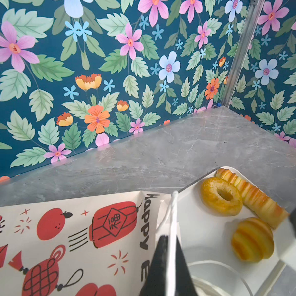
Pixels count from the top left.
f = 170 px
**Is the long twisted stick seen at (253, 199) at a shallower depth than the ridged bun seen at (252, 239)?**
no

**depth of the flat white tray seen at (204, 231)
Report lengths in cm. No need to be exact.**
33

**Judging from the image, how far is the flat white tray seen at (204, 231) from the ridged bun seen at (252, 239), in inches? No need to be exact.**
4

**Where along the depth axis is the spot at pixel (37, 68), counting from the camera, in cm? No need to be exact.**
38

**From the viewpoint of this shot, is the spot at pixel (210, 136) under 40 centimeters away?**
no

